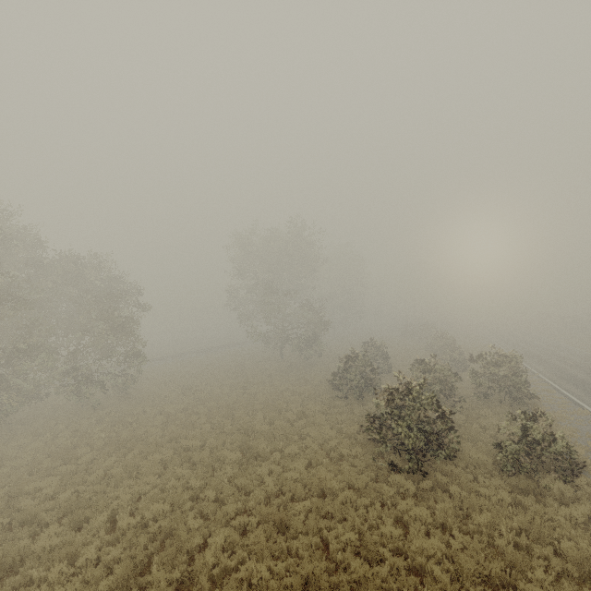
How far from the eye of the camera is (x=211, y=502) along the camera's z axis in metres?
10.6

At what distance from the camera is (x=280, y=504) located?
10492 millimetres

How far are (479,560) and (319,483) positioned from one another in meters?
5.11

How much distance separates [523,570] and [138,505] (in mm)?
11762

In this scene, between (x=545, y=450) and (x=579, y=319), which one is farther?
(x=579, y=319)

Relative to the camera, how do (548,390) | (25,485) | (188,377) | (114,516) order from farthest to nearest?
(188,377), (548,390), (25,485), (114,516)

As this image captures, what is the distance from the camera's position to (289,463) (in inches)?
502

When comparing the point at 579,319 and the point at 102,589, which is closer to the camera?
the point at 102,589

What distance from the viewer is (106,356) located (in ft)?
76.0

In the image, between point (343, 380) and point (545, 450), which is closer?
point (545, 450)

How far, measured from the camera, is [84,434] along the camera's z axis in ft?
54.6

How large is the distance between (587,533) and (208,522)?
11.3 metres

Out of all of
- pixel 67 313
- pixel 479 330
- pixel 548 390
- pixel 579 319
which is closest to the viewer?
pixel 548 390

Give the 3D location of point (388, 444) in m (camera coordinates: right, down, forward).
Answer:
(4.27, 6.86, 13.59)

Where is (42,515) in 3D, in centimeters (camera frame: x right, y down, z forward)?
(-875, 763, 1023)

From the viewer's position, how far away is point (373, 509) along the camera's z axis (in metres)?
9.84

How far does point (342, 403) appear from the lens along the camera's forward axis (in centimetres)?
1983

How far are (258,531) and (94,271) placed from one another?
69.4ft

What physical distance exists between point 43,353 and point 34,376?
4916 mm

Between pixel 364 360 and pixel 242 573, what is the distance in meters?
14.9

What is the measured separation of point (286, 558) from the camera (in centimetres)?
840
